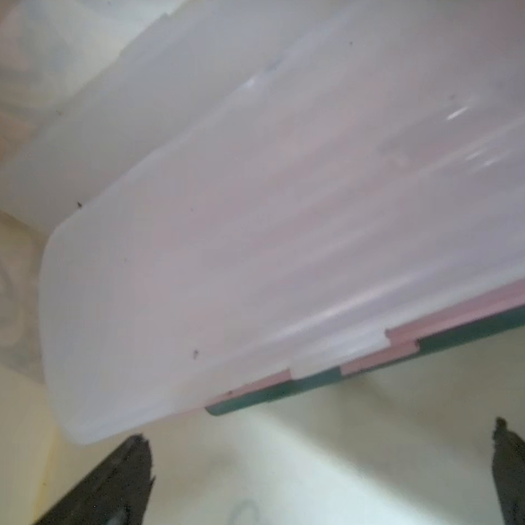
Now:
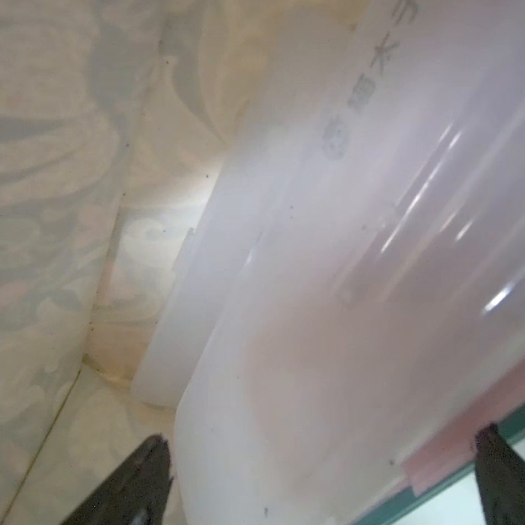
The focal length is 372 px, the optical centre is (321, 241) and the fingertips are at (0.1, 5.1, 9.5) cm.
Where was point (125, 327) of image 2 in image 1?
out of view
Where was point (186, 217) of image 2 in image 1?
[150, 2]
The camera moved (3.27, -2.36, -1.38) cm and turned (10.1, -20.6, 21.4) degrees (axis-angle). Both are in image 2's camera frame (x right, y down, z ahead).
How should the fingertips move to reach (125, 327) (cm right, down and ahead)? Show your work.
In image 1: out of view, so can't triangulate
Depth by eye ≈ 19.5 cm
Right of the camera ≈ -10.3 cm
Down from the camera ≈ 4.2 cm
From the fingertips = (right, down, depth) - fingertips = (-10.3, 4.2, 19.5) - (0.1, 5.1, 9.5) = (-10.4, -0.9, 10.0) cm
Between the fingers? no
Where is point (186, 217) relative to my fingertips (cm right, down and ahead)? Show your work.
In image 1: (150, 2)
Lens distortion: small, but non-square pixels can throw off triangulation
Depth by eye ≈ 15.9 cm
Right of the camera = (x - centre x) * depth / focal length = (186 - 321) * 15.9 / 372 = -5.8 cm
Down from the camera = (y - centre y) * depth / focal length = (217 - 241) * 15.9 / 372 = -1.0 cm
From the fingertips = (right, down, depth) - fingertips = (-5.8, -1.0, 15.9) - (0.1, 5.1, 9.5) = (-5.9, -6.1, 6.4) cm
Between the fingers? no
